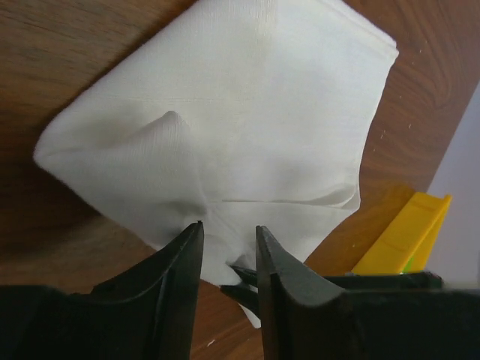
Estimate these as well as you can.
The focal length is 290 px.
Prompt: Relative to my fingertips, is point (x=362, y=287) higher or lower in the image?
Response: lower

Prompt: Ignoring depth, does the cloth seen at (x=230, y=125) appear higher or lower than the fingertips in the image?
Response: higher

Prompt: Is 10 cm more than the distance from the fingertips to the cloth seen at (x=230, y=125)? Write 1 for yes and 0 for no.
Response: 1

